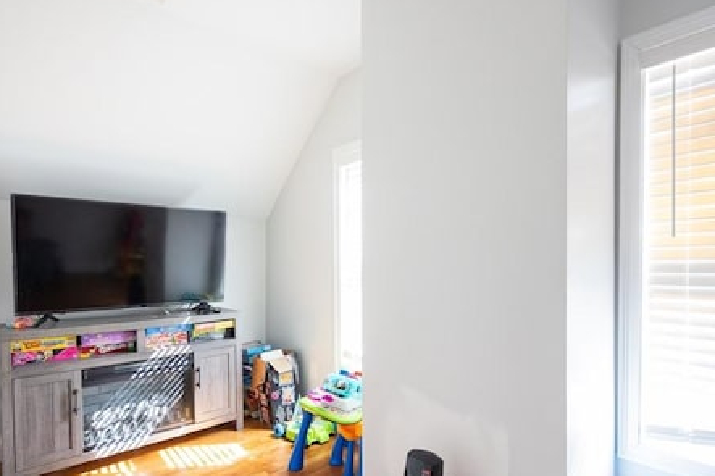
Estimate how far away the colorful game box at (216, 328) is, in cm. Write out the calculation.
Edge pixels: (191, 333), (235, 328)
Physical span ≈ 32.5 cm
Apparent span = √((235 − 191)² + (333 − 328)²) = 44 px
Focal length ≈ 410 px
Distance from the camera = focal length × physical span ÷ apparent span = 410 × 32.5 ÷ 44 = 302.8 cm
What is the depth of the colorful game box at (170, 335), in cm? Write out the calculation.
Edge pixels: (145, 339), (190, 334)
Physical span ≈ 30.2 cm
Apparent span = √((190 − 145)² + (339 − 334)²) = 45 px
Distance from the camera = focal length × physical span ÷ apparent span = 410 × 30.2 ÷ 45 = 275.2 cm
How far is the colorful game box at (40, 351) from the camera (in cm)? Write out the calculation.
Edge pixels: (9, 354), (77, 346)
Physical span ≈ 38.6 cm
Apparent span = √((77 − 9)² + (354 − 346)²) = 68 px
Distance from the camera = focal length × physical span ÷ apparent span = 410 × 38.6 ÷ 68 = 232.7 cm
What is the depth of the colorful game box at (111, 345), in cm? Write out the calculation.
Edge pixels: (78, 346), (136, 339)
Physical span ≈ 36.4 cm
Apparent span = √((136 − 78)² + (346 − 339)²) = 58 px
Distance from the camera = focal length × physical span ÷ apparent span = 410 × 36.4 ÷ 58 = 257.3 cm
